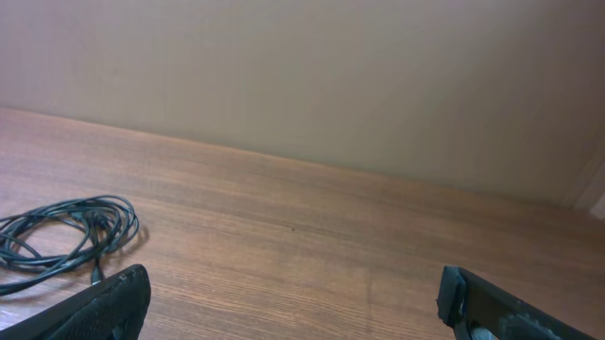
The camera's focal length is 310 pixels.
Question: What's the range from the camera to the point at (x=307, y=76)? I need it in cm.
Answer: 57.7

Question: Need depth of the point at (x=33, y=251) from the camera. I need it in cm.
Answer: 31.7

Question: Estimate the distance from the camera to the point at (x=165, y=289). I need it in cm.
Answer: 30.7

Question: In three-dimensional space, how far apart are the point at (x=268, y=86) and the point at (x=307, y=76)? I need it in cm.
Answer: 7.8

Question: Between the point at (x=268, y=86) and the point at (x=302, y=215), what's closest to the camera?
Answer: point at (x=302, y=215)

Question: Checking: how far is the point at (x=215, y=124) from my camera right now? I need it in cm.
Answer: 64.1

